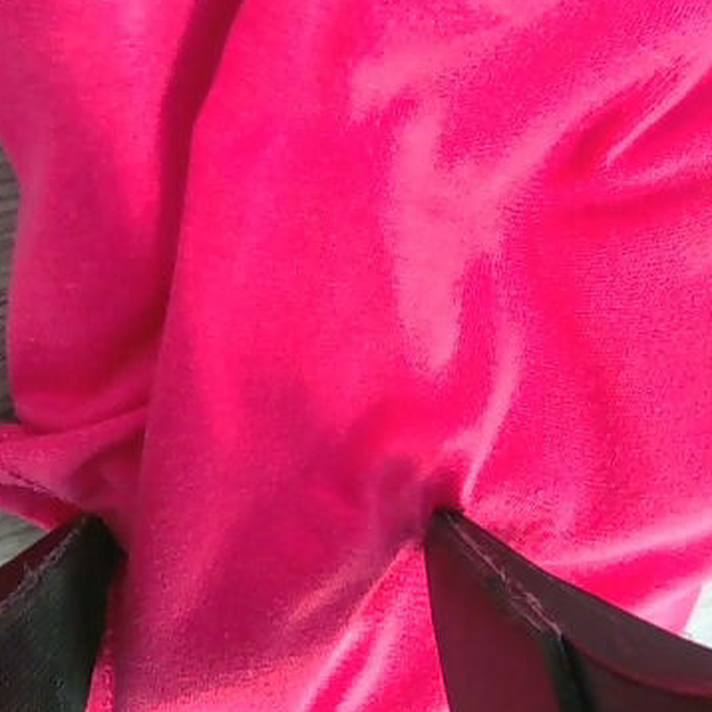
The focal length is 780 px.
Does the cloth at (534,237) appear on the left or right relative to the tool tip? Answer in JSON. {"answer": "right"}
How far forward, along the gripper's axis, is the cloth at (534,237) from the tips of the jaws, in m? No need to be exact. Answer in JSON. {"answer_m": 0.02}
